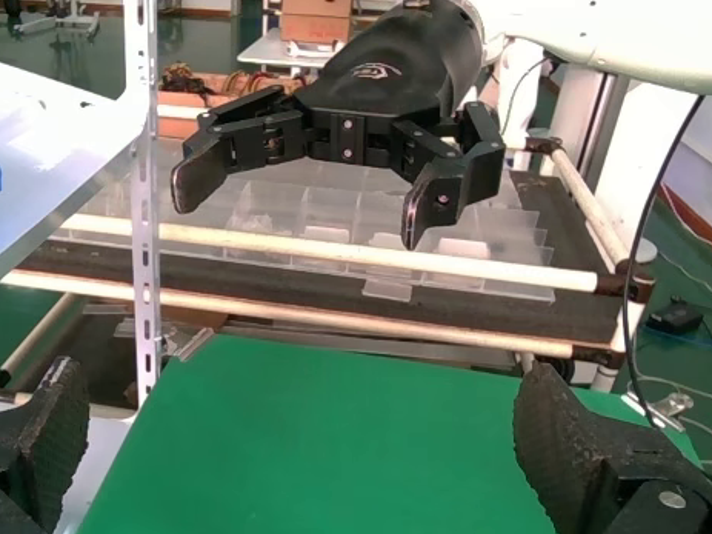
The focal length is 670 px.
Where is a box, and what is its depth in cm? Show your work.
Position in the image: (314, 6)
Endpoints: (282, 14), (351, 16)
Size in the image = sqrt((351 - 282)**2 + (16 - 14)**2) = 69 px
Real size ~ 28.2 cm
Distance from the camera = focal length * real size / size in the image = 670 * 28.2 / 69 = 273.8 cm
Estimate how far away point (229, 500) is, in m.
0.599
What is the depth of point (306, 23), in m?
2.712
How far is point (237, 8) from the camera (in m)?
5.279
